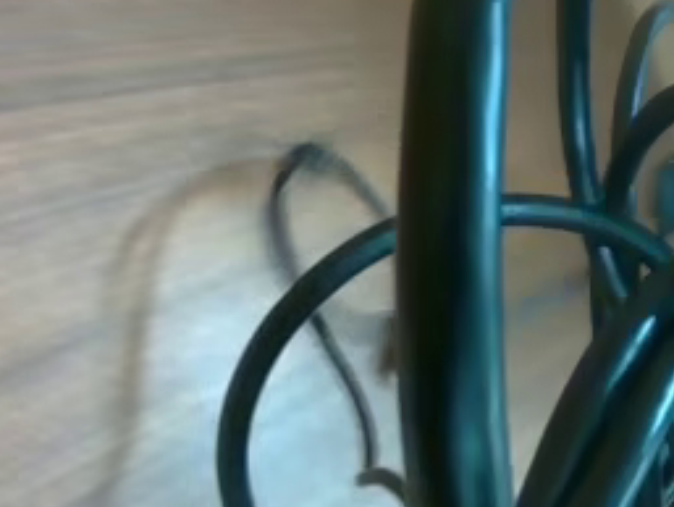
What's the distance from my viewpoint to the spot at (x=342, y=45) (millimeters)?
543 millimeters
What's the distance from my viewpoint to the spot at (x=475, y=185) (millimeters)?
64 millimeters
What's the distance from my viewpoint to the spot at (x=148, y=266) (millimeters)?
413 millimeters
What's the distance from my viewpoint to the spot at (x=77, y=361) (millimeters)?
378 millimeters
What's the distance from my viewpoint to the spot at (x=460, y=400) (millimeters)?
63 millimeters
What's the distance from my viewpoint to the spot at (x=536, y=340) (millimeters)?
585 millimeters
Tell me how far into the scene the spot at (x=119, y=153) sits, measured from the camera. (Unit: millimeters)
422 millimeters
